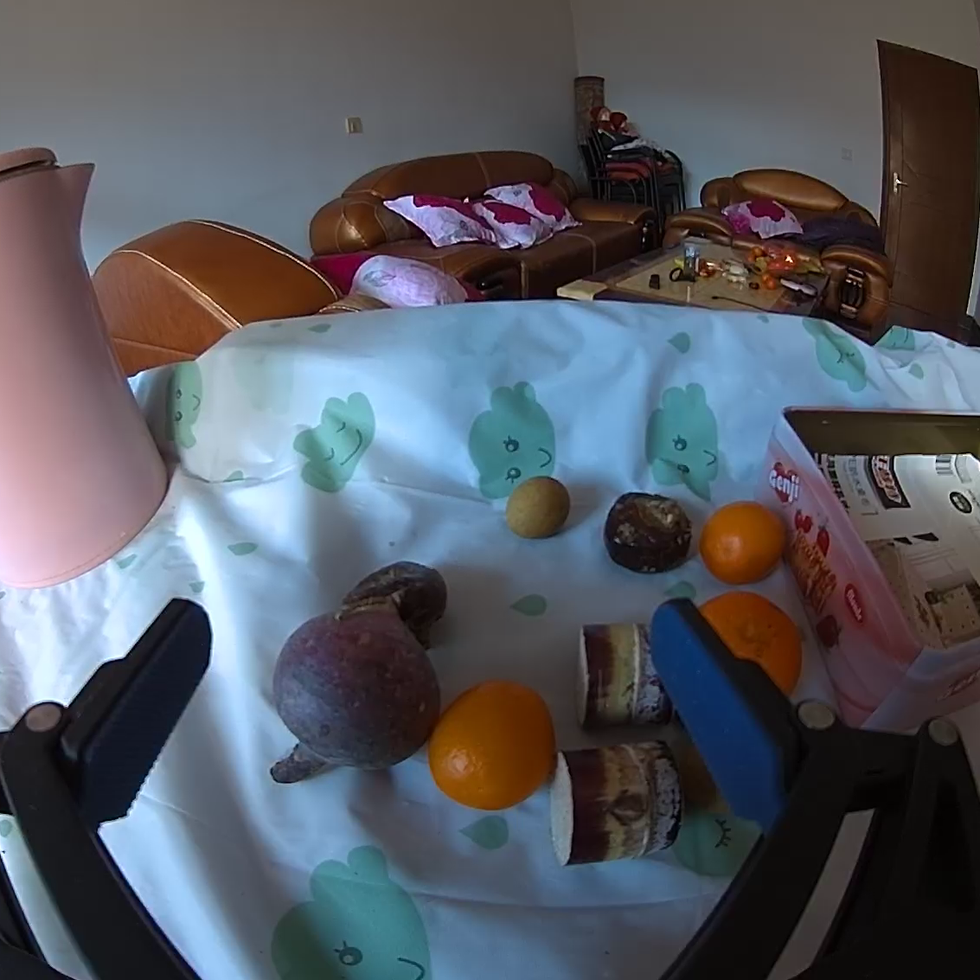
Which is wider when you consider the real objects, the small tan round fruit at pixel (537,510) or the round purple root-like fruit at pixel (355,686)? the round purple root-like fruit
Judging by the photo, is the dark brown fruit at pixel (648,534) more to the left or more to the right than the round purple root-like fruit at pixel (355,686)? right
What horizontal direction, left or right, takes the pink kettle to the small tan round fruit at pixel (537,510) in this picture? right
If the dark brown fruit at pixel (648,534) were pushed to the round purple root-like fruit at pixel (355,686), would it move closer to the viewer or farther from the viewer? closer
